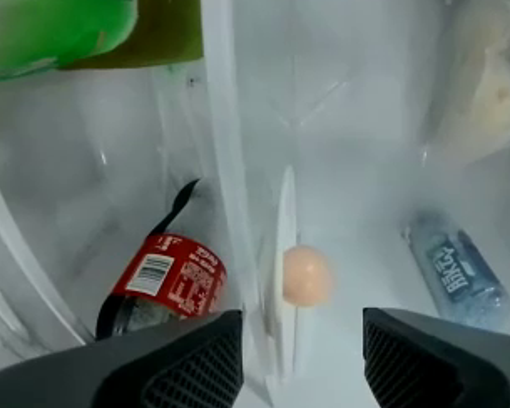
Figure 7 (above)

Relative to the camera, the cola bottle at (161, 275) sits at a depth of 231 millimetres.
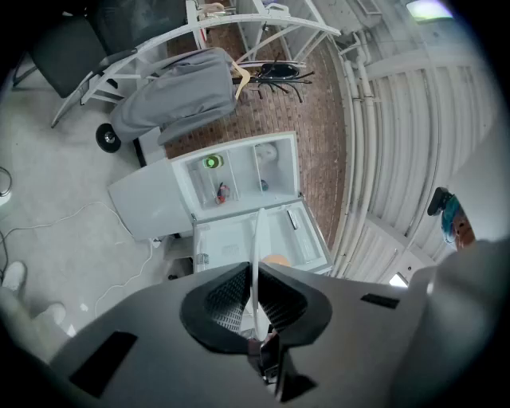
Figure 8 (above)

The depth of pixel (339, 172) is 1344 millimetres.
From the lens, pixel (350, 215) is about 1556 millimetres away.
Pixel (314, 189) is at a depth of 1411 millimetres.
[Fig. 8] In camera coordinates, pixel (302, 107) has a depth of 1015 millimetres.
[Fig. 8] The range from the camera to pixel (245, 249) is 675 millimetres.
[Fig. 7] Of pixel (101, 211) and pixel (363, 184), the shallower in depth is pixel (363, 184).
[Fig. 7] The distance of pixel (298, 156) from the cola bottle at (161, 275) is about 243 millimetres.
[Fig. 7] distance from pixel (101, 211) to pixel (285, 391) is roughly 409 millimetres
